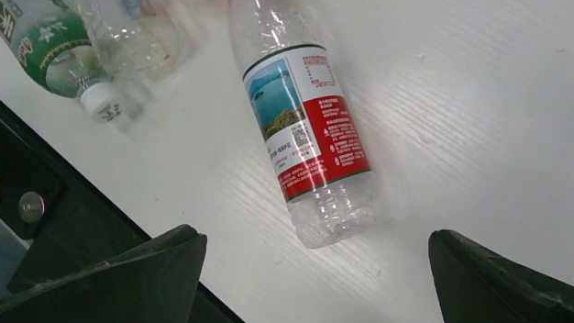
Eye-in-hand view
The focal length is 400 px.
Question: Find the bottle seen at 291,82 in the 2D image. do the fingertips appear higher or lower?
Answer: Lower

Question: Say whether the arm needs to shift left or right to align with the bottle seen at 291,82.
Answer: Left

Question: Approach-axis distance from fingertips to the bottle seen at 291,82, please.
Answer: 12.8 cm

